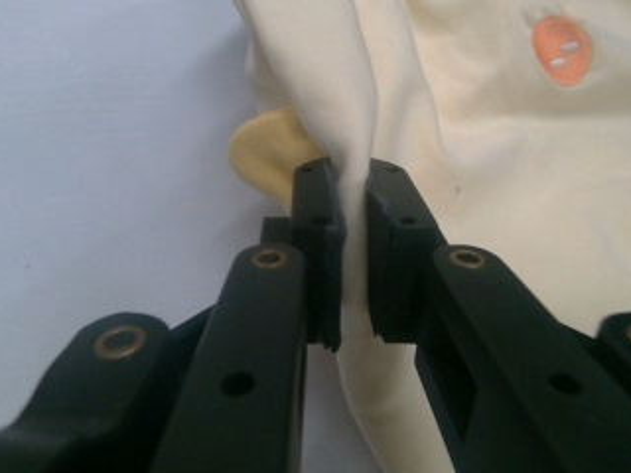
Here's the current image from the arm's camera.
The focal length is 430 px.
Question: I want to know how far pixel column 432, row 257 is from the camera. Round it. Answer in a sentence.
Answer: From the viewpoint of this photo, pixel column 432, row 257 is 8 cm away.

Question: Please determine how far apart pixel column 170, row 77 and pixel column 399, row 40 are. Round it. Answer in a sentence.
Answer: The segment joining pixel column 170, row 77 and pixel column 399, row 40 has a length of 9 cm.

Question: Which is farther from the spot the photo was taken from, pixel column 381, row 292 or pixel column 399, row 91? Answer in a sentence.
Answer: Out of pixel column 381, row 292 and pixel column 399, row 91, the one further from the camera is pixel column 399, row 91.

Question: What is the distance between the camera and pixel column 170, row 77? Round it. Answer in a sentence.
Answer: The camera is separated from pixel column 170, row 77 by 17 cm.

Question: Please identify which of pixel column 454, row 24 and pixel column 399, row 40 is nearest the camera. Answer in a sentence.
Answer: Between pixel column 454, row 24 and pixel column 399, row 40, the one that comes first in depth is pixel column 399, row 40.

